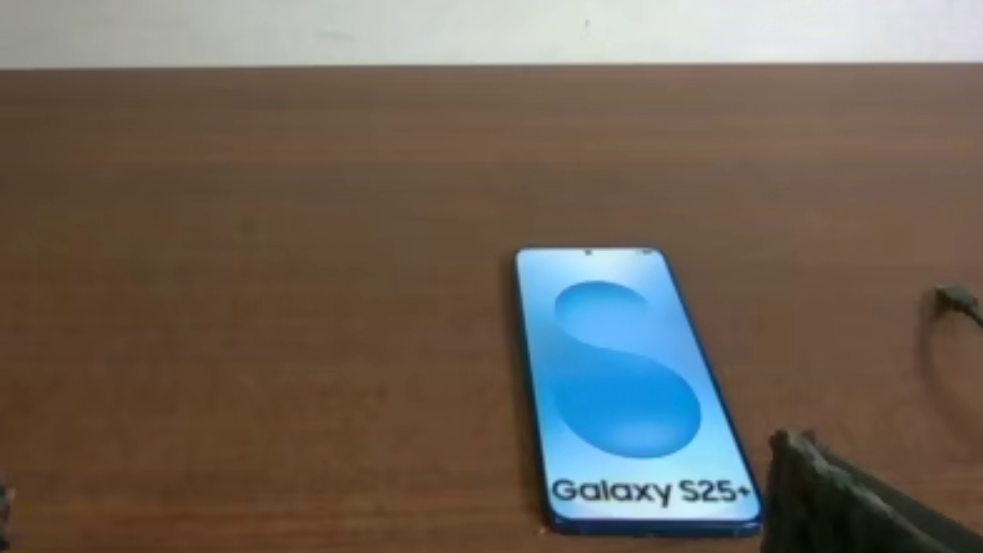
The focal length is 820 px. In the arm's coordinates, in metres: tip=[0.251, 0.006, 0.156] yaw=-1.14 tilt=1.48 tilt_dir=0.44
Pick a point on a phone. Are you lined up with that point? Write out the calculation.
Phone: at (639, 451)
Going straight down, the gripper lands: below the image
Gap right in the image ≈ 0.086 m
Gap up in the image ≈ 0.144 m
Image right, in the arm's axes = (cos(yaw), sin(yaw)) = (cos(-1.14), sin(-1.14)) = (0.418, -0.909)
Image up, in the arm's axes = (-sin(yaw), cos(yaw)) = (0.909, 0.418)
Move = gap right × image right + gap up × image up = 0.086 × (0.418, -0.909) + 0.144 × (0.909, 0.418) = (0.167, -0.018) m
New position = tip + move = (0.251, 0.006) + (0.167, -0.018) = (0.418, -0.012) m
Length of the move = √(0.167² + (-0.018)²) = 0.168 m
Lined up (within 0.02 m)? 0.168 ≥ 0.02, so no
